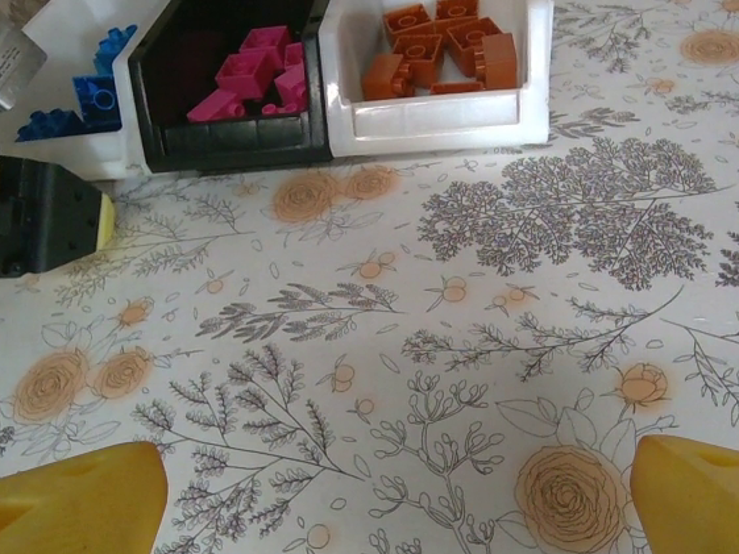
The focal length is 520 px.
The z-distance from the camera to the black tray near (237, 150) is 29.7 centimeters.
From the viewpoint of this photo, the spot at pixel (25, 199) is 27.0 centimeters away.
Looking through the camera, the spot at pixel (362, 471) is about 21.3 centimeters away.
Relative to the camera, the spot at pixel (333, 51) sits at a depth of 27.8 centimeters.
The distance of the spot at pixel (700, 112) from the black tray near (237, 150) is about 27.0 centimeters.
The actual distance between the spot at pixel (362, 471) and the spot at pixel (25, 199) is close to 21.9 centimeters.
